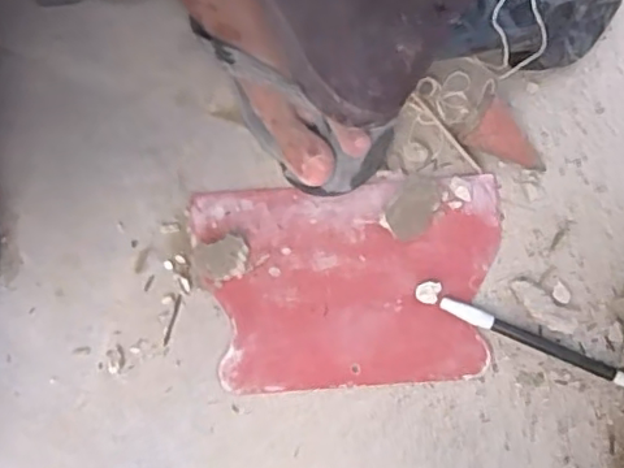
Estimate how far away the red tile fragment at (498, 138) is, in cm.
52.0
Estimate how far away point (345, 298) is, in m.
0.499
